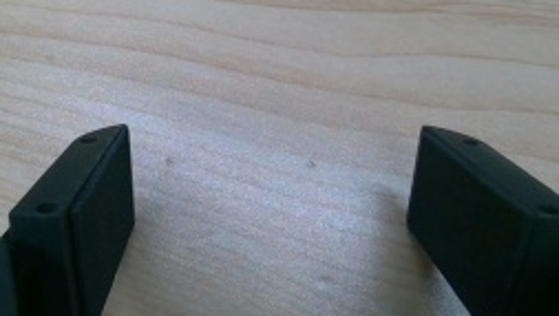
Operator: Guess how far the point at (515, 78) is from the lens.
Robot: about 5.3 inches
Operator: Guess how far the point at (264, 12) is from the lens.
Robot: about 5.4 inches
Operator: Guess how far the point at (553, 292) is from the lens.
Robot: about 2.7 inches
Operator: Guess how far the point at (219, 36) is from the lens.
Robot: about 5.2 inches
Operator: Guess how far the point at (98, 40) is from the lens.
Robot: about 5.0 inches
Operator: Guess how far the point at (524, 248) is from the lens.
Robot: about 2.7 inches
